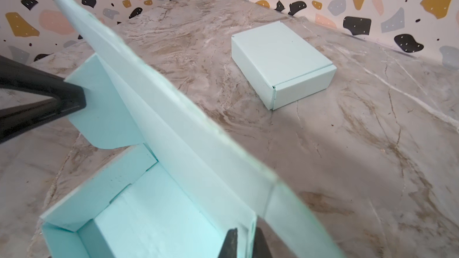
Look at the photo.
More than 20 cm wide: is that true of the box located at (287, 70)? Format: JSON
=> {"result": false}
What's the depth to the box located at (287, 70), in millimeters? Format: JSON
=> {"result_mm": 283}
